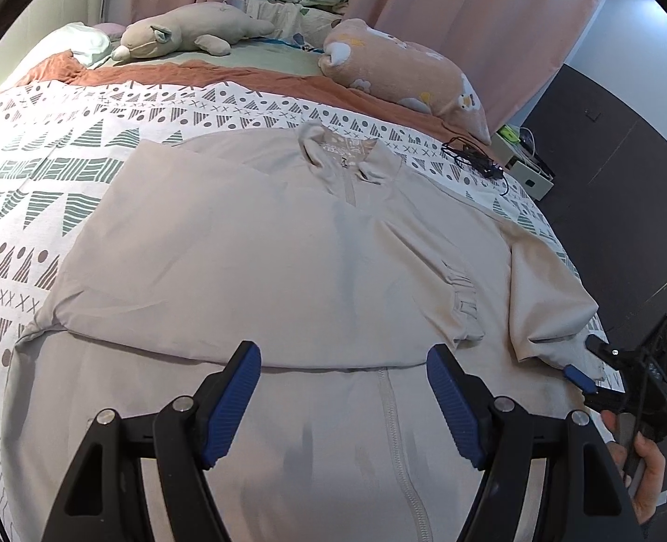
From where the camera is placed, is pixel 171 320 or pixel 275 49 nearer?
pixel 171 320

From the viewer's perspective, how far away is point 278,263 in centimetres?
28.8

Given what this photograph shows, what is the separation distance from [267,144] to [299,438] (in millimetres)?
393

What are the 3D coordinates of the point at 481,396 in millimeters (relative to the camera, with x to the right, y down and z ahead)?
(48, 41, 78)

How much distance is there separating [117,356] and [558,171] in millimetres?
1997

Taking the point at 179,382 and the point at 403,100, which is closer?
the point at 179,382

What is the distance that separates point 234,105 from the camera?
0.481 meters

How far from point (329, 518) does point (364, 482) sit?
0.137ft

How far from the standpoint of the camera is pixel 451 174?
58.0cm

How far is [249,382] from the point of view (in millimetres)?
93

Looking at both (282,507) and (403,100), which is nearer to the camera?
(282,507)

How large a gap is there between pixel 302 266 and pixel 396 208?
202mm

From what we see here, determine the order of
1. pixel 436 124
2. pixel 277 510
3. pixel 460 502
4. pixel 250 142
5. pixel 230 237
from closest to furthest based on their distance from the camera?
pixel 277 510
pixel 460 502
pixel 230 237
pixel 250 142
pixel 436 124

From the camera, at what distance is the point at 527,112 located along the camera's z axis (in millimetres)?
1390

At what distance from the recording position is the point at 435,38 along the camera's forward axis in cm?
100.1

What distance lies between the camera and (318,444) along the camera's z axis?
19.3 centimetres

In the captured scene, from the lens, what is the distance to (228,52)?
736 millimetres

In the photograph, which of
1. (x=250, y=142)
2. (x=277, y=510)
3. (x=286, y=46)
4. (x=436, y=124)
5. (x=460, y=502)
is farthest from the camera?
(x=286, y=46)

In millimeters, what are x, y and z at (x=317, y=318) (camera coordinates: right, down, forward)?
(-15, 43, 264)

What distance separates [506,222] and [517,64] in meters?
1.305

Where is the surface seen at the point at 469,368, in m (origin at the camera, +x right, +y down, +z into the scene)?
(0.150, 0.108, 0.280)

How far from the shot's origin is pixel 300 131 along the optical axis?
447 millimetres

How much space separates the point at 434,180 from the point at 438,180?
0.040ft
